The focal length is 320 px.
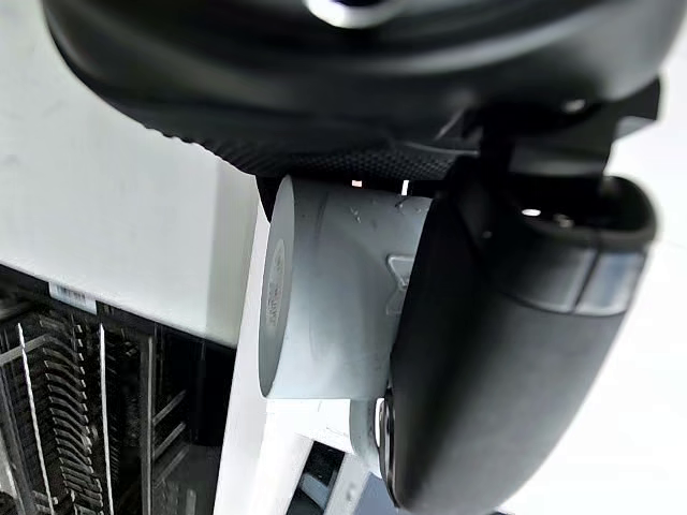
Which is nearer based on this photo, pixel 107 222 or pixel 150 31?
pixel 150 31

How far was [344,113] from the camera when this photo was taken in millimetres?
45

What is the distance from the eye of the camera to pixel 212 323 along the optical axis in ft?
1.040

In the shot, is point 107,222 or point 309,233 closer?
point 309,233

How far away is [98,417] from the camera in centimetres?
46.3

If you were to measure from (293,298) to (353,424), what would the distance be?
4.3 centimetres

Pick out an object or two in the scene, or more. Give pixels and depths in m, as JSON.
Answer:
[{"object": "barcode label", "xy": [72, 295], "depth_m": 0.345}]

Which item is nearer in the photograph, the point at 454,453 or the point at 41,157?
the point at 454,453

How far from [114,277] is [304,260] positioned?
1.124 ft

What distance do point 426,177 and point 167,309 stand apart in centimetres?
32.5

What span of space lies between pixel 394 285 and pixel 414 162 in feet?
0.096

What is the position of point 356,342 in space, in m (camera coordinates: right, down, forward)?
(0.000, 0.016, 0.074)

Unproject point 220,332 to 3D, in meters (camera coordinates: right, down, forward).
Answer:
(-0.137, 0.058, 0.318)

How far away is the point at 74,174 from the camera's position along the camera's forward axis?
0.291 m

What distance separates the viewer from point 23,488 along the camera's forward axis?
0.500 metres

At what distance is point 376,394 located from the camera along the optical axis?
78 mm

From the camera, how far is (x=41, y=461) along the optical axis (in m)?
0.481

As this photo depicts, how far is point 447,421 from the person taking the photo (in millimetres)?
52
